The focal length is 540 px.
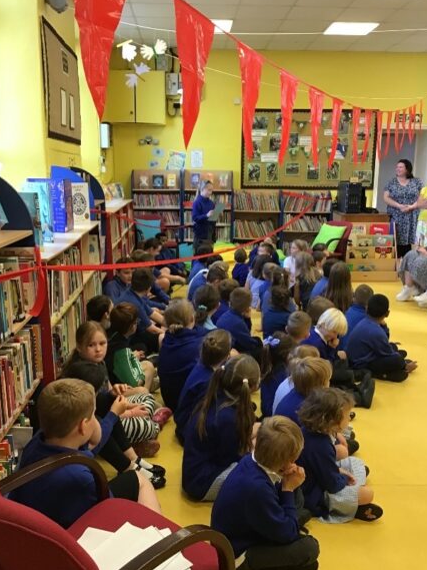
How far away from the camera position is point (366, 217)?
306 inches

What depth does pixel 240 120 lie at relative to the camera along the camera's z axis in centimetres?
913

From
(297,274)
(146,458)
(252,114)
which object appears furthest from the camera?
(297,274)

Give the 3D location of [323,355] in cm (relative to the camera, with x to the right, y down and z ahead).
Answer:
(73, 46, 356)

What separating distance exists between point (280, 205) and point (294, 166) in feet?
2.69

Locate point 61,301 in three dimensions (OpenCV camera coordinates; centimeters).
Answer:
(-93, 10, 327)

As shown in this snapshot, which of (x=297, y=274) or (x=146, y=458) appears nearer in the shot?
(x=146, y=458)

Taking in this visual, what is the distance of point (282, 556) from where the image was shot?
199 cm

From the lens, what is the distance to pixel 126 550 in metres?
1.49

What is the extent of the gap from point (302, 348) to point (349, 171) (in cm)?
705

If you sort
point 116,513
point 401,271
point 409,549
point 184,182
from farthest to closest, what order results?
1. point 184,182
2. point 401,271
3. point 409,549
4. point 116,513

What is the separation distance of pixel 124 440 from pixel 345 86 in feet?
26.6

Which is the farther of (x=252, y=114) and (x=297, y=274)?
(x=297, y=274)

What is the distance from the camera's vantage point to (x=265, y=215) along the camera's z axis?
30.2 ft

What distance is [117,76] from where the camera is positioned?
8559 millimetres

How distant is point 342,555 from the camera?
85.3 inches

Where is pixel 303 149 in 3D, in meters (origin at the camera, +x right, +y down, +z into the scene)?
(1.54, -2.32, 9.21)

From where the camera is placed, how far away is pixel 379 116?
7944 mm

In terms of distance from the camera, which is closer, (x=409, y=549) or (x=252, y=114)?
(x=409, y=549)

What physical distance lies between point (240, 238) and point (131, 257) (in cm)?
394

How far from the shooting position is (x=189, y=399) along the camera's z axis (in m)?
2.81

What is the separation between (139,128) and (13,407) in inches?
293

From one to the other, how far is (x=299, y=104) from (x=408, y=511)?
783 cm
